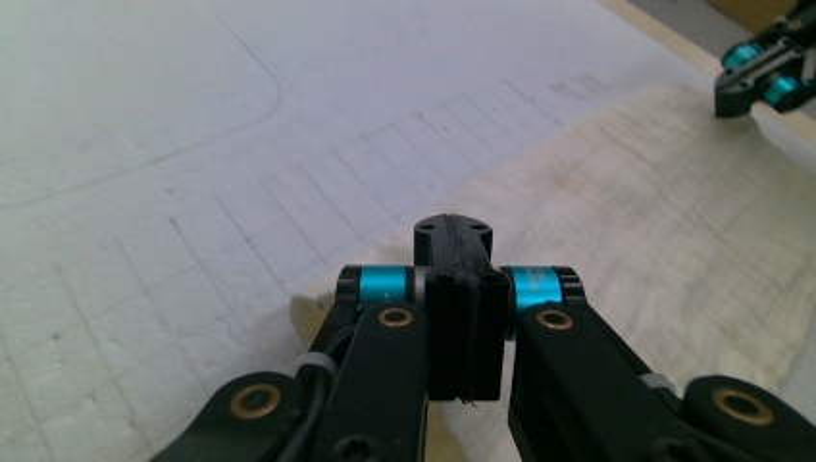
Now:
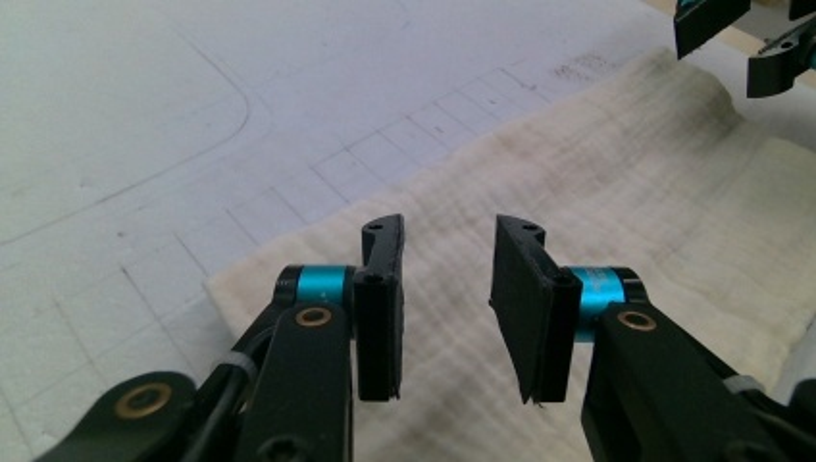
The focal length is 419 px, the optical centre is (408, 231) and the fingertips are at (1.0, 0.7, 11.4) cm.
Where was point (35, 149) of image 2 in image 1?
[97, 111]
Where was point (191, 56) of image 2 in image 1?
[232, 43]
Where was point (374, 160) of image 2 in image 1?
[387, 150]
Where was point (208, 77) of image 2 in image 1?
[246, 63]
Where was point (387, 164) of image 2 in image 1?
[399, 155]
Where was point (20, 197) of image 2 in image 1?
[85, 151]
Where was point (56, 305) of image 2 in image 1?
[117, 243]
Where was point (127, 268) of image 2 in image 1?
[175, 219]
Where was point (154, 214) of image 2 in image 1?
[198, 177]
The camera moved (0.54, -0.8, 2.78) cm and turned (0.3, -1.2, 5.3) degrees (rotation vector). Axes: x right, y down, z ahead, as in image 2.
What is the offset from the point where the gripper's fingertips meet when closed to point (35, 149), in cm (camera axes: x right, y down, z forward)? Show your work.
In image 1: (97, 111)
Lens distortion: small
Without the rotation = (97, 111) rotated by (-0.3, 1.2, -5.3) degrees = (101, 144)
Shift in x = 101 − 35 = 66 px
Pixels from centre = 101 − 408 = -307 px
Depth = (focal length × move right − pixels from centre × move ahead) ÷ shift = (419 × 0.54 − (-307) × 2.78) ÷ 66 = (226.26 − (-853.46)) ÷ 66 = 1079.72 ÷ 66 = 16.4 cm
Right of the camera = (x − centre x) × depth ÷ focal length = (35 − 408) × 16.4 ÷ 419 = -14.6 cm
Down from the camera = (y − centre y) × depth ÷ focal length = (149 − 231) × 16.4 ÷ 419 = -3.2 cm
Offset = (right, down, depth) − fingertips = (-14.6, -3.2, 16.4) − (1.0, 0.7, 11.4) = (-15.6, -3.9, 5.0) cm
Between the fingers? no
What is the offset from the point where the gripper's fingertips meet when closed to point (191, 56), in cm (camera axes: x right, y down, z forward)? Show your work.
In image 1: (232, 43)
Lens distortion: small
Without the rotation = (232, 43) rotated by (-0.3, 1.2, -5.3) degrees = (226, 64)
Shift in x = 226 − 191 = 35 px
Pixels from centre = 226 − 408 = -182 px
Depth = (focal length × move right − pixels from centre × move ahead) ÷ shift = (419 × 0.54 − (-182) × 2.78) ÷ 35 = (226.26 − (-505.96)) ÷ 35 = 732.22 ÷ 35 = 20.9 cm
Right of the camera = (x − centre x) × depth ÷ focal length = (191 − 408) × 20.9 ÷ 419 = -10.8 cm
Down from the camera = (y − centre y) × depth ÷ focal length = (56 − 231) × 20.9 ÷ 419 = -8.7 cm
Offset = (right, down, depth) − fingertips = (-10.8, -8.7, 20.9) − (1.0, 0.7, 11.4) = (-11.8, -9.4, 9.5) cm
Between the fingers? no
